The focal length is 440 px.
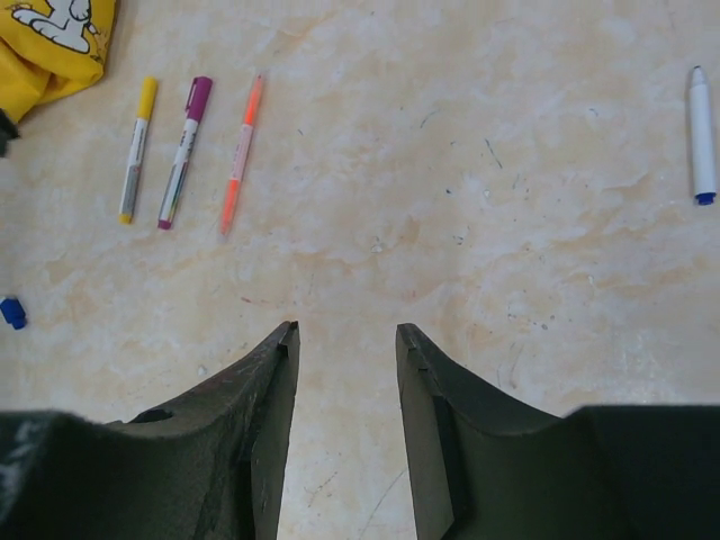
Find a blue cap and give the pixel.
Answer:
(11, 313)

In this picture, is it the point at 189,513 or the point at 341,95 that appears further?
the point at 341,95

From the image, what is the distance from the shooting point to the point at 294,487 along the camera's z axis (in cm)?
30.7

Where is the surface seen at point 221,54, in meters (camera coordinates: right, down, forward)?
(-0.127, -0.200, 0.399)

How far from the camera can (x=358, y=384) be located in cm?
30.4

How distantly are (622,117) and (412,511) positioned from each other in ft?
0.92

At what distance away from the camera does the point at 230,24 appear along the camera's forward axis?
0.40 metres

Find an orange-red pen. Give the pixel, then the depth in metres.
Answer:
(241, 152), 0.364 metres

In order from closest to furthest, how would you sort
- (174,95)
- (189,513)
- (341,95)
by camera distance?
(189,513)
(341,95)
(174,95)

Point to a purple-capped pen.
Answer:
(183, 152)

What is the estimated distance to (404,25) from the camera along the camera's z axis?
0.34 meters

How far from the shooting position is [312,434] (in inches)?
12.17

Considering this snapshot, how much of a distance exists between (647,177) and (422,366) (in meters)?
0.24

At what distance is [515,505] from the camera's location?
2.06 inches

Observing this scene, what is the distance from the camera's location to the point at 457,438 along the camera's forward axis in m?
0.07

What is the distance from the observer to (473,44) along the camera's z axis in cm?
31.6

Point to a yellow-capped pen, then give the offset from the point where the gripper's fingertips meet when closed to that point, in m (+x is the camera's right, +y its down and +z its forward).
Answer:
[137, 147], offset (-0.201, -0.136, 0.254)

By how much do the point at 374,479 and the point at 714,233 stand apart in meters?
0.25

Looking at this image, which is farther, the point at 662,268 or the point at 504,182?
the point at 504,182

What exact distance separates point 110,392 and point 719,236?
456 millimetres

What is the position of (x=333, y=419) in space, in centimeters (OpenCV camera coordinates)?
(-1.8, 10.1, 30.6)
